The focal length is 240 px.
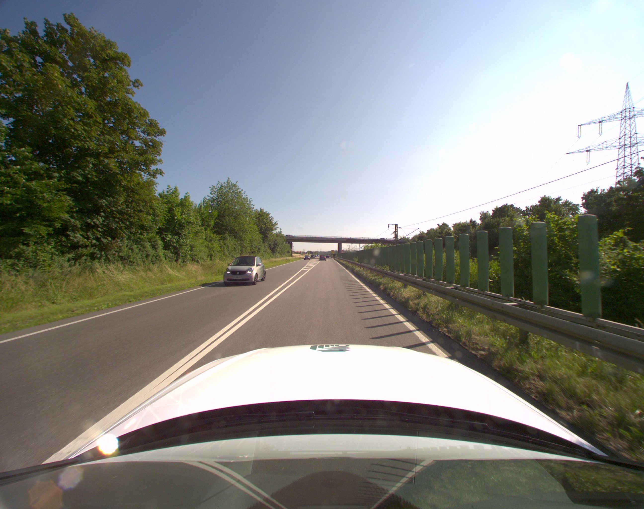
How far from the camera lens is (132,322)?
18.9 feet

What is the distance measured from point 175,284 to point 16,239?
6.08 metres

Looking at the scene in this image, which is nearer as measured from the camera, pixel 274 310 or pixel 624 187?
pixel 274 310

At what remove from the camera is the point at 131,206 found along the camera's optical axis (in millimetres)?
12791

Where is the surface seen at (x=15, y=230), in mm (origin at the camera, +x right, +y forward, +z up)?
(-10689, 8285, 774)

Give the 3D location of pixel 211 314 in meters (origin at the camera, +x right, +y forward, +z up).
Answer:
(-3.08, 6.46, -1.63)

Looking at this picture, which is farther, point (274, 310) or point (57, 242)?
point (57, 242)

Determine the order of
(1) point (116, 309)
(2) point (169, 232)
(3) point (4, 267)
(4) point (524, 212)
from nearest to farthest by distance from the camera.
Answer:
(1) point (116, 309), (3) point (4, 267), (2) point (169, 232), (4) point (524, 212)

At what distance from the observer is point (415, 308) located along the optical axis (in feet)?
21.6

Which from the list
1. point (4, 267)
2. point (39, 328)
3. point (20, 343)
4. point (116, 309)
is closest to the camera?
point (20, 343)

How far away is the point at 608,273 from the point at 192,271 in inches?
800

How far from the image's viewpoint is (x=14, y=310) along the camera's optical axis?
267 inches

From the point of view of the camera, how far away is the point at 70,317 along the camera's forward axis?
6.43 metres

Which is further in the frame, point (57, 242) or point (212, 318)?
point (57, 242)

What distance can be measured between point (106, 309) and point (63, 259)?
4816mm

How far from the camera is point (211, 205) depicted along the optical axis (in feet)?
92.6

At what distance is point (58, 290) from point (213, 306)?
236 inches

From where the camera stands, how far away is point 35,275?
28.1ft

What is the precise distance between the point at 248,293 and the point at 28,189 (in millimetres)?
8909

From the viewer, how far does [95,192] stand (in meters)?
10.0

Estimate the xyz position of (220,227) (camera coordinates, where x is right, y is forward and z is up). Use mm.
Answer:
(-12849, 29205, 3035)

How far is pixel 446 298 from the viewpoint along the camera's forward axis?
5.61m

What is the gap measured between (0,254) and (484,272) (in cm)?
1563
